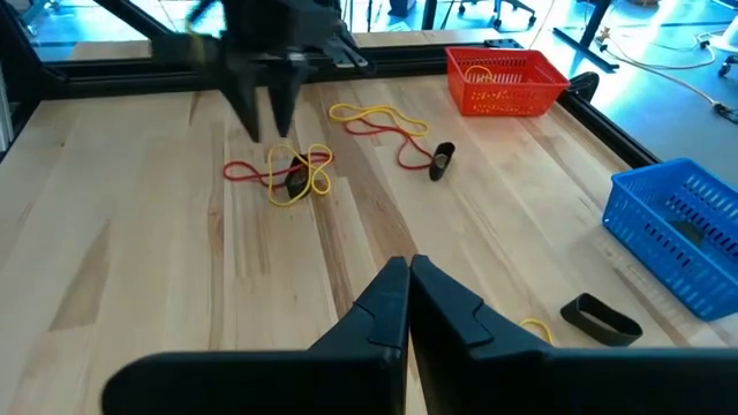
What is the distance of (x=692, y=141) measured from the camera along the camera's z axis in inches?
83.35

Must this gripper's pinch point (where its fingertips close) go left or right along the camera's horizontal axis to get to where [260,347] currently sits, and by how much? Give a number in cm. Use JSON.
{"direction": "left", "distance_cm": 9.8}

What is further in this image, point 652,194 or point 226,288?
point 652,194

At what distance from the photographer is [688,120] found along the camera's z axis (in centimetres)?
228.4

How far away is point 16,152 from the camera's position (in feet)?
1.346

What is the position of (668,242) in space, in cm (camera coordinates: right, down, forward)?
(26.0, 3.1, 33.0)

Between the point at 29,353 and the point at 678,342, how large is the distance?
502 millimetres

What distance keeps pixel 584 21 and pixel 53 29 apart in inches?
162.69

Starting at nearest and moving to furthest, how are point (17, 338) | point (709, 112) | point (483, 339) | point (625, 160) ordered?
1. point (483, 339)
2. point (17, 338)
3. point (625, 160)
4. point (709, 112)

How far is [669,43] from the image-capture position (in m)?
3.177

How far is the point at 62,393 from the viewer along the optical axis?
0.248 metres

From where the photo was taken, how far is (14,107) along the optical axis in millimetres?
464

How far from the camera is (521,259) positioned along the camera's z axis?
0.358m

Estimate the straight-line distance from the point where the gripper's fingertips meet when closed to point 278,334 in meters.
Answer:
0.215

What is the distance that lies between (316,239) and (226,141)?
0.626ft

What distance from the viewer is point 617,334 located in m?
0.291

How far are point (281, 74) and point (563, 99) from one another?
436 millimetres

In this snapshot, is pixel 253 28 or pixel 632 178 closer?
pixel 253 28

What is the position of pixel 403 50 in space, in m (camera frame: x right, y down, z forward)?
(0.046, -0.268, 0.636)

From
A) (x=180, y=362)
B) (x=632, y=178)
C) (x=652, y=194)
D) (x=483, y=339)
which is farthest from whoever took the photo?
(x=652, y=194)

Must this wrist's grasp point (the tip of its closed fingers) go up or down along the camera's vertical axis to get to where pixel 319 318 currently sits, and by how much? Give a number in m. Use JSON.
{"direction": "down", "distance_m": 0.071}

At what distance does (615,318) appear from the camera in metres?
0.304

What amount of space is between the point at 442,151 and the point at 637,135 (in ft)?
7.298

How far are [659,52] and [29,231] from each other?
155.98 inches

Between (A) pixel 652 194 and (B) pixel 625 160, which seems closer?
(A) pixel 652 194

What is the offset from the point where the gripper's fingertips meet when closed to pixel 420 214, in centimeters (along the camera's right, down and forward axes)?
(3.5, -1.1, 28.1)

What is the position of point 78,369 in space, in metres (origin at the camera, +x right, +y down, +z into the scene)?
(-0.208, 0.113, 0.259)
